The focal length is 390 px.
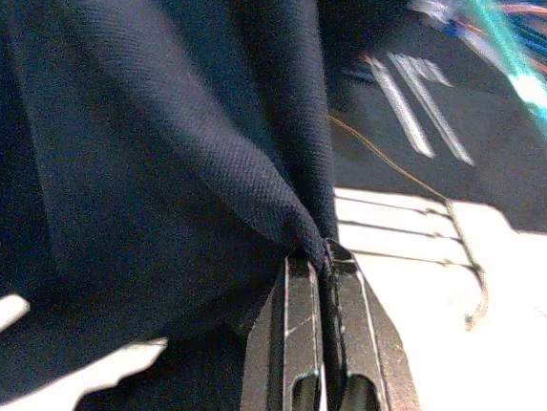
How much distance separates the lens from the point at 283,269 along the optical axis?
0.085 metres

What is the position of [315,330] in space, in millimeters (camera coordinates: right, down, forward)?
(8, 24, 73)

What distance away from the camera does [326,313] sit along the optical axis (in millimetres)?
78

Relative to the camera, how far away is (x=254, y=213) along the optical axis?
3.66 inches

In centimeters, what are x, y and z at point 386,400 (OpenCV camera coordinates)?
(1.8, 3.1, 6.1)

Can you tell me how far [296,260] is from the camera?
0.087m

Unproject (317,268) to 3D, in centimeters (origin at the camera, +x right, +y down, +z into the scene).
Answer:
(1.0, 1.4, 8.7)

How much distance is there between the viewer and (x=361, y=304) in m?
0.076

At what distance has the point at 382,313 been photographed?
76 millimetres

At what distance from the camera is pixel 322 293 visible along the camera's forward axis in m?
0.084

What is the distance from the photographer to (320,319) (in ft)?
0.249

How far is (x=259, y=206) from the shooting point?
9.2 cm
